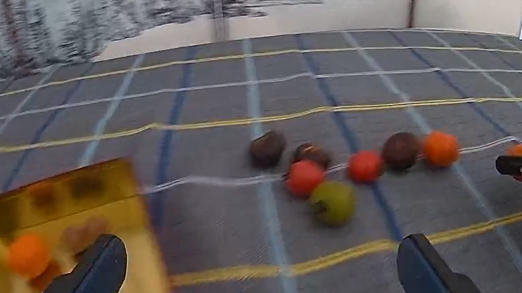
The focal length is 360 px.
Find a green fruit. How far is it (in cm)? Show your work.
Position in the image: (333, 198)
Edge pixels: (309, 203), (354, 203)
Span in pixels = 354 − 309 = 45 px
True span ≈ 3.7 cm
Depth = focal length × true span ÷ span in pixels = 360 × 3.7 ÷ 45 = 29.6 cm
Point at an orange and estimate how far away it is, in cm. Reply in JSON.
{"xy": [442, 151], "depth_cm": 32.5}
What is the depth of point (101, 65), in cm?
63.8
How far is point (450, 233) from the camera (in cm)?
26.9
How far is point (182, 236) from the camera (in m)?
0.29
